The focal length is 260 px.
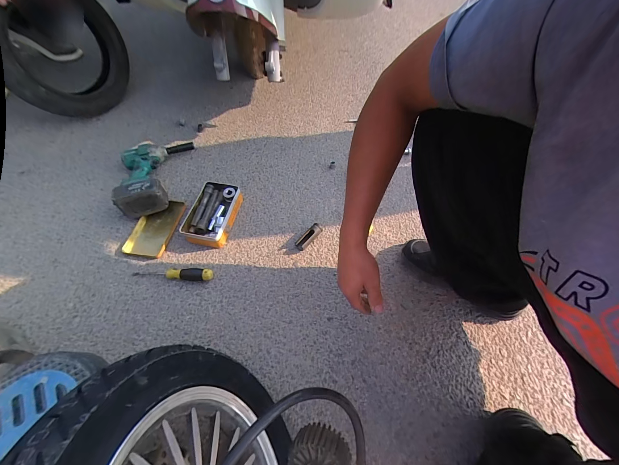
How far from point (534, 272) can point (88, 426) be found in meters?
0.430

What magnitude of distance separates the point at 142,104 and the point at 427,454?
4.210 feet

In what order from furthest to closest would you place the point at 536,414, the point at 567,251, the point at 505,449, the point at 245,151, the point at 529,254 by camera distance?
1. the point at 245,151
2. the point at 536,414
3. the point at 505,449
4. the point at 529,254
5. the point at 567,251

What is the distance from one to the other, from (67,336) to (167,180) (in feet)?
1.456

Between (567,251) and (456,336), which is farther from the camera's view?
(456,336)

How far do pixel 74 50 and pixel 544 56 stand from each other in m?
1.589

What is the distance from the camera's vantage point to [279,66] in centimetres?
74.4

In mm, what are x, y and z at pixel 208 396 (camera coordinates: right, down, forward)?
(-140, 226, 364)

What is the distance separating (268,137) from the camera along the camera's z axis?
86.8 cm

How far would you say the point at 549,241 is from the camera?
0.779 feet

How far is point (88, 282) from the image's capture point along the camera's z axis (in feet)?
2.035

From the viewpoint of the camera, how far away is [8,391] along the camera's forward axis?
0.326 meters

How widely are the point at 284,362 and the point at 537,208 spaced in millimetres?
484

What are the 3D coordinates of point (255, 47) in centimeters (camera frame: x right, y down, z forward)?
(-17.5, -59.5, 85.4)

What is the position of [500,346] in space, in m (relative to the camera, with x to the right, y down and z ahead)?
(0.401, 0.240, 0.557)

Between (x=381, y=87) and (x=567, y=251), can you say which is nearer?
(x=567, y=251)

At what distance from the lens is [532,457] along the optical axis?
0.324 m

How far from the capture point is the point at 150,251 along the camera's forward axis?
25.72 inches

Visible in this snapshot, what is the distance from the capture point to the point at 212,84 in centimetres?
103.2

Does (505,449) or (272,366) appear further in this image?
(272,366)

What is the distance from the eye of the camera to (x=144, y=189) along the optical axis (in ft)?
2.140

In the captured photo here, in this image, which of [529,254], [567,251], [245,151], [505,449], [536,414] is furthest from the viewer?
[245,151]

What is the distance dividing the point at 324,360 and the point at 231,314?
0.731ft
